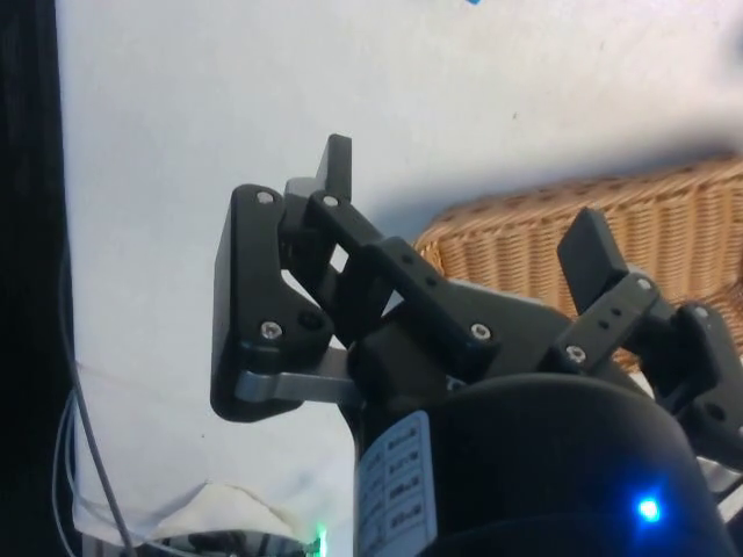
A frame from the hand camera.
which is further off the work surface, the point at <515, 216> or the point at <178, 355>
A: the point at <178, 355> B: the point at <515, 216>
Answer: B
